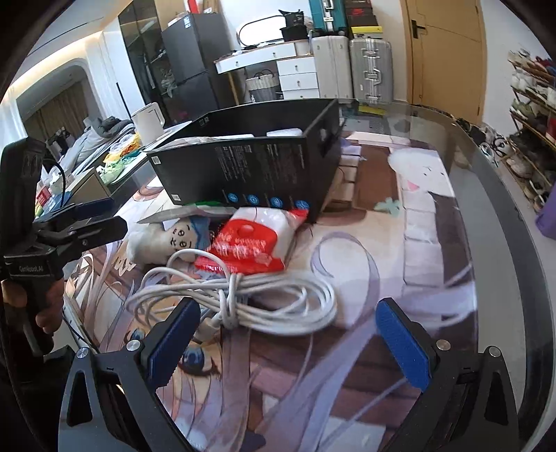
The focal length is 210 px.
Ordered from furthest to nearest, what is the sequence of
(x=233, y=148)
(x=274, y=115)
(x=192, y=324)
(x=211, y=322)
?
(x=274, y=115)
(x=233, y=148)
(x=211, y=322)
(x=192, y=324)

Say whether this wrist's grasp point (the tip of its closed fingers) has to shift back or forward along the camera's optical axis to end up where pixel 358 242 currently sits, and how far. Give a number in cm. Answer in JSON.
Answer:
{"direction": "forward", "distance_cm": 2.4}

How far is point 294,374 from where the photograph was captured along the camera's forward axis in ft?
0.33

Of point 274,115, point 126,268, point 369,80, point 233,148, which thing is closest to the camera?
point 233,148

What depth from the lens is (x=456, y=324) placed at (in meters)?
0.10

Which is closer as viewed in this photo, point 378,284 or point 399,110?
point 378,284

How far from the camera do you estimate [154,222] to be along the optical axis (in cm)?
15.5

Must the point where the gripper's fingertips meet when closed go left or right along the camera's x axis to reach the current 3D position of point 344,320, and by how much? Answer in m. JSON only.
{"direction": "right", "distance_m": 0.032}

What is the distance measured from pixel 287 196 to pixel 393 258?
0.298 feet

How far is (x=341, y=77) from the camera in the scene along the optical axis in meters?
1.37

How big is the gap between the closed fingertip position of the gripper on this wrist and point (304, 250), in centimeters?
4.2

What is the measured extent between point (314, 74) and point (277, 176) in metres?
1.92

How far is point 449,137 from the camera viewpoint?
27.5 cm

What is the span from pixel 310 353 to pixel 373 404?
1.89 inches

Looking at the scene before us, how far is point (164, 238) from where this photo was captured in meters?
0.15

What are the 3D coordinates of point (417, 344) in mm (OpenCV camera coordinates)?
(48, 39, 62)

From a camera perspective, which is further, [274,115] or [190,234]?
[274,115]

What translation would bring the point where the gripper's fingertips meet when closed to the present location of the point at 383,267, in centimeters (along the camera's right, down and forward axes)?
(6.4, -1.8, 0.7)

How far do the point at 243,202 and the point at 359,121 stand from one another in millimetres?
324

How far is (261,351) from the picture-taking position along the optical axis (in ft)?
0.37

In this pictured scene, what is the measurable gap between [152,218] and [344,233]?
0.527 feet

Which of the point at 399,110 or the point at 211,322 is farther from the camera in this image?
the point at 399,110

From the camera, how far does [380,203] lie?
6.95 inches

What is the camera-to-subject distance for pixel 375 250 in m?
0.15

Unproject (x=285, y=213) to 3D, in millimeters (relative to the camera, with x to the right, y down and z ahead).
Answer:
(-3, -20, 157)

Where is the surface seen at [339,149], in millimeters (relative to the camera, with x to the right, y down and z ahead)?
(57, -102, 218)

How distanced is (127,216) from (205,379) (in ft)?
0.87
